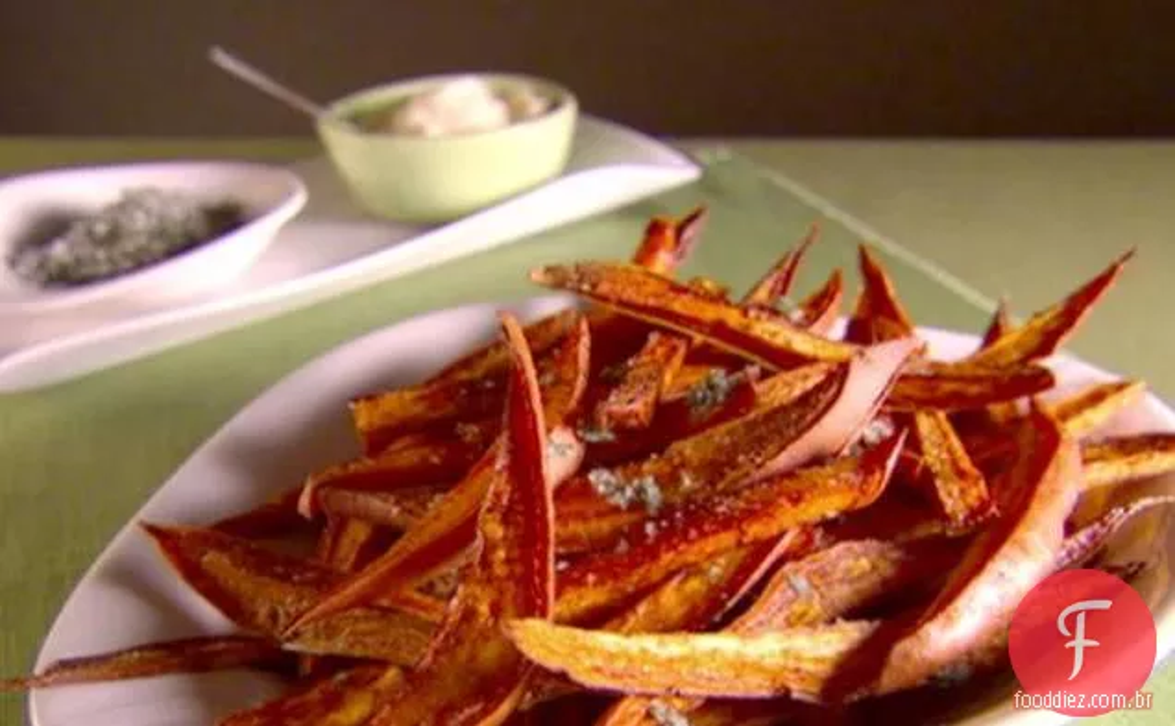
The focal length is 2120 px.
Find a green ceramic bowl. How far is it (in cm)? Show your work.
Location: (446, 157)
Edges: (331, 159), (569, 143)
Size in the image = √((569 - 331)² + (159 - 143)²) = 239 px
Actual size ≈ 8.2 cm
Distance = focal length · actual size / size in the image = 2120 · 8.2 / 239 = 72.7 cm
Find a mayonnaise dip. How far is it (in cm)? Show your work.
Location: (464, 109)
Edges: (388, 119), (547, 102)
Size in the image = √((547 - 388)² + (119 - 102)²) = 160 px
Actual size ≈ 5.7 cm
Distance = focal length · actual size / size in the image = 2120 · 5.7 / 160 = 75.5 cm
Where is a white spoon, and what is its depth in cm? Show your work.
Location: (266, 84)
Edges: (209, 52), (353, 124)
Size in the image = √((353 - 209)² + (124 - 52)²) = 161 px
Actual size ≈ 6.2 cm
Distance = focal length · actual size / size in the image = 2120 · 6.2 / 161 = 81.6 cm
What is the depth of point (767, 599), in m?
0.455
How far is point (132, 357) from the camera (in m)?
0.645
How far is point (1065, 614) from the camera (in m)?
0.459
